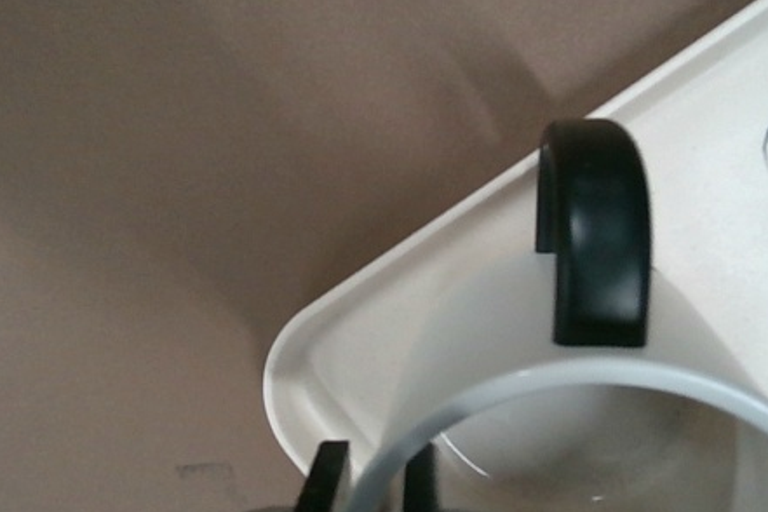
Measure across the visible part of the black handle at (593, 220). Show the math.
True size ~ 3.9 cm
Edge pixels: (593, 121), (593, 345)
Size in pixels = 345 - 121 = 224 px
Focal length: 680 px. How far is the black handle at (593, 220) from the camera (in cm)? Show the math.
Distance = focal length * true size / size in pixels = 680 * 3.9 / 224 = 11.8 cm
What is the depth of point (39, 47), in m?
0.189
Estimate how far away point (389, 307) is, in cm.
19.4
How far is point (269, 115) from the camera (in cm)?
18.7
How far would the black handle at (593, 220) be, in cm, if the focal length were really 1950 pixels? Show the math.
Distance = focal length * true size / size in pixels = 1950 * 3.9 / 224 = 34.0 cm
